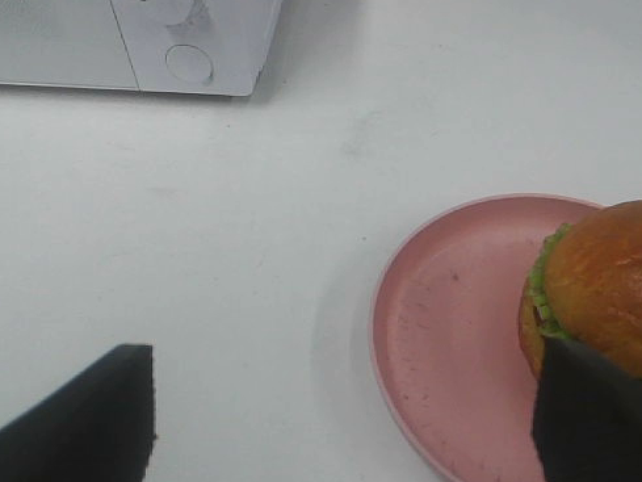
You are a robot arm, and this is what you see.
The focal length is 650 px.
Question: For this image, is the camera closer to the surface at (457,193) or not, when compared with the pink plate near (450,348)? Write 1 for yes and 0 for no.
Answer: 0

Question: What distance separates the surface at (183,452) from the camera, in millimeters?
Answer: The depth is 367 millimeters.

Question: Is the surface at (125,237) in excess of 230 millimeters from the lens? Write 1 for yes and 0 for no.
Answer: 1

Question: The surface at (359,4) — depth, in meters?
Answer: I'd say 0.635 meters.

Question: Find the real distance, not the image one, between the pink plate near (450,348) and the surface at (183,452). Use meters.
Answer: About 0.163 meters, straight-line.

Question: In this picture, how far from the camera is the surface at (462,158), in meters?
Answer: Maybe 0.499 meters.

